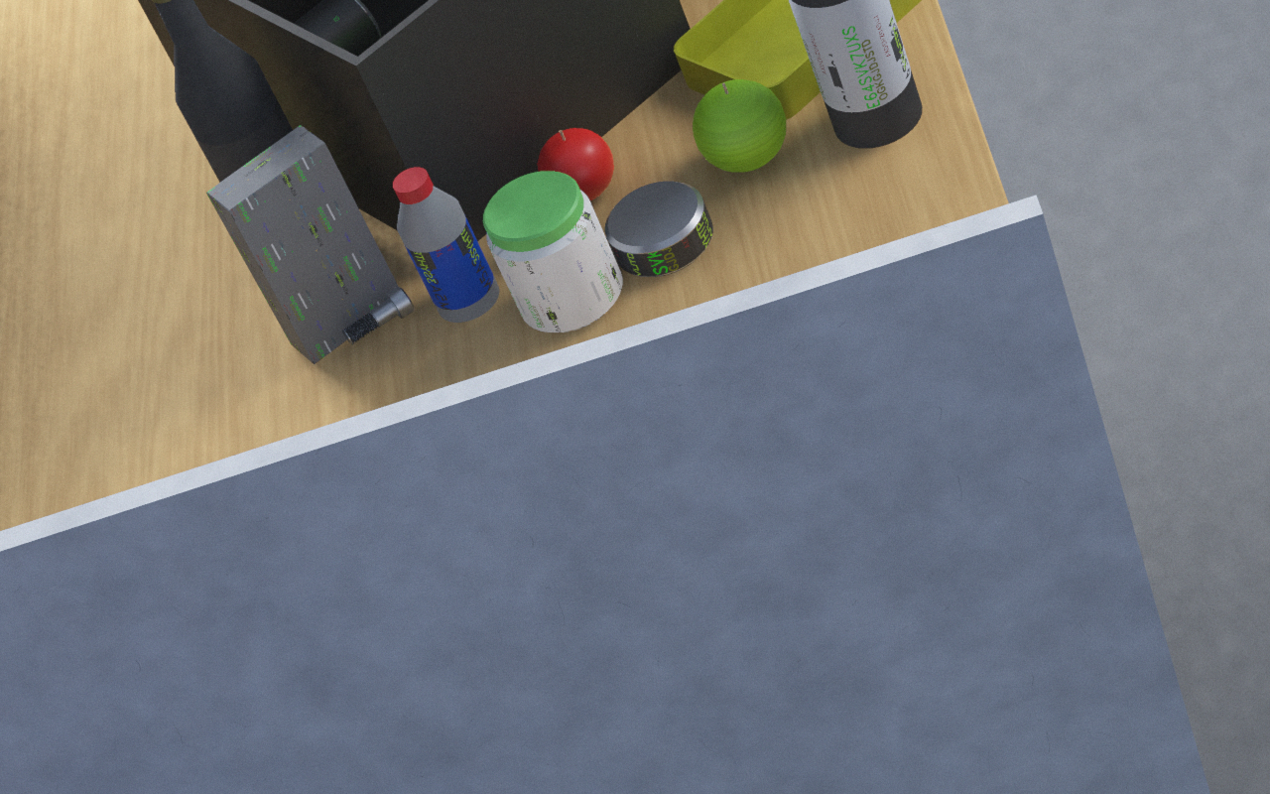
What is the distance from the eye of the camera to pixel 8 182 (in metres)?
2.68

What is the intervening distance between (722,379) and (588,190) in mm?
498

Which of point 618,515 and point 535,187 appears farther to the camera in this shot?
point 535,187

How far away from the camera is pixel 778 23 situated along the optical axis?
246.5cm

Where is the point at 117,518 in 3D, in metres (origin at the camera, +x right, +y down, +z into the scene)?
(-0.353, 0.083, 1.907)

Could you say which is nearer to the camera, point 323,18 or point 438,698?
point 438,698

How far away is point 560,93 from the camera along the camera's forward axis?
2.38m

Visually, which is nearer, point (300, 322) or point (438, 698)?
point (438, 698)

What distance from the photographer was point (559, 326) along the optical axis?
7.406ft

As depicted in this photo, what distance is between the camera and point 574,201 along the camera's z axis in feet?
7.25

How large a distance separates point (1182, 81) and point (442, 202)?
1499 millimetres

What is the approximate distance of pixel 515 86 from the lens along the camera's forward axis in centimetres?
234.9

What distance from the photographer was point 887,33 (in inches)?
88.52

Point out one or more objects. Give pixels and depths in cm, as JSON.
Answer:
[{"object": "jar", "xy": [552, 252], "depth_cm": 220.5}, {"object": "bottle", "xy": [444, 248], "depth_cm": 226.5}]

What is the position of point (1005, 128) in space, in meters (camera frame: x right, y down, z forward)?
(0.466, -0.338, 3.523)

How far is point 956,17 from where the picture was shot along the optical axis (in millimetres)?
3711

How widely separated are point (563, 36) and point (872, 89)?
0.905 ft

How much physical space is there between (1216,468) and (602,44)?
3.226 ft
